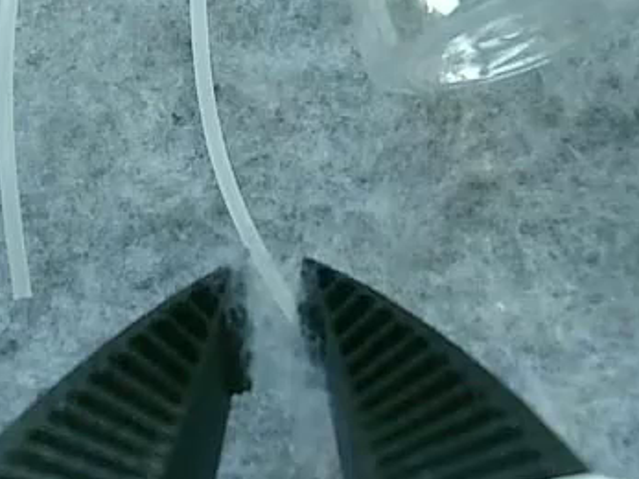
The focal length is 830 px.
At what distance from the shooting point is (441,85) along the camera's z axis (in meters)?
0.143

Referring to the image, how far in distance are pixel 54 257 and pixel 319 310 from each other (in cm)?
5.8

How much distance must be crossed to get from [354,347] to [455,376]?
0.57 inches

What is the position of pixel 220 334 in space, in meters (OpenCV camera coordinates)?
(-0.014, 0.013, 0.120)

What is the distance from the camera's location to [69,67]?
0.155 m

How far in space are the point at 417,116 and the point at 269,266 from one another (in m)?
0.036

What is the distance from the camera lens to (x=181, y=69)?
0.495 ft

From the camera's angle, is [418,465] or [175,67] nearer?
[418,465]

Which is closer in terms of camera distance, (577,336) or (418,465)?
(418,465)

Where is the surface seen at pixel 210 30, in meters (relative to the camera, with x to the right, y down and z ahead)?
(-0.020, -0.039, 0.150)

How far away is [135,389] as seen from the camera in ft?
0.344

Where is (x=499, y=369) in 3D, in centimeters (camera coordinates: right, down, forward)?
(2.9, 2.1, 13.8)

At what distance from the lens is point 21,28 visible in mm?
158

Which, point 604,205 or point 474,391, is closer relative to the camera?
point 474,391

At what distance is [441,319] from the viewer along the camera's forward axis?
0.140 meters

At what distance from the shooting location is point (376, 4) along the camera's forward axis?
146 mm

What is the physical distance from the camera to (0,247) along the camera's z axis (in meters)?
0.155

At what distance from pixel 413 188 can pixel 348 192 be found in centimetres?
1.1

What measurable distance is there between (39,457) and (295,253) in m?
0.062

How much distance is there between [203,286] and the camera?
0.128 m
